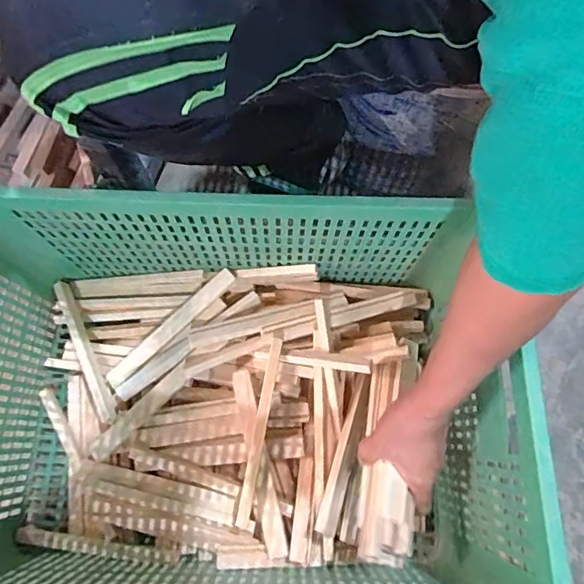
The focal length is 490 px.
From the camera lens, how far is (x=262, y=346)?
2.218 ft

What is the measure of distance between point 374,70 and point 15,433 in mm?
633

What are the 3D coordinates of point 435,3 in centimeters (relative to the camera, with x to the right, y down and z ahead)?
(10.4, -21.0, 33.6)

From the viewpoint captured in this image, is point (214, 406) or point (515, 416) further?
point (214, 406)

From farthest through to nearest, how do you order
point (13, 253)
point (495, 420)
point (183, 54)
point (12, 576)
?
point (13, 253) → point (12, 576) → point (495, 420) → point (183, 54)

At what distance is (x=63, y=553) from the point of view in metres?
0.663

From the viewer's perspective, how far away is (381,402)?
0.628 m

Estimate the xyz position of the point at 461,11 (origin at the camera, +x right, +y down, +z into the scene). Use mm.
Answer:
(124, -207, 342)

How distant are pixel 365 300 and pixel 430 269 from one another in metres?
0.102

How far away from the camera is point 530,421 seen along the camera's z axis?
453mm

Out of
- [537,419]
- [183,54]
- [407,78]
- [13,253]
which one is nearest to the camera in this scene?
[183,54]

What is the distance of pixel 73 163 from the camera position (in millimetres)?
720

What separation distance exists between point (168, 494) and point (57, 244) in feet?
1.161

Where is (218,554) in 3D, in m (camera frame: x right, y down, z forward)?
(-0.089, 0.313, 0.620)

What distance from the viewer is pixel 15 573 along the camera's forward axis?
1.934 feet

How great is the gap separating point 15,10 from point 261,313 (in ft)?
1.540

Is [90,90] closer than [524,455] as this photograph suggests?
Yes

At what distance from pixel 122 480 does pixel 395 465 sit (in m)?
0.360

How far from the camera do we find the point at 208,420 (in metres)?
0.680

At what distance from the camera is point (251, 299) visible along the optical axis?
715 millimetres

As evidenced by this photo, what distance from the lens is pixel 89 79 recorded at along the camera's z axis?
32.3cm

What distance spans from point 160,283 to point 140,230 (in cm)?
17.1
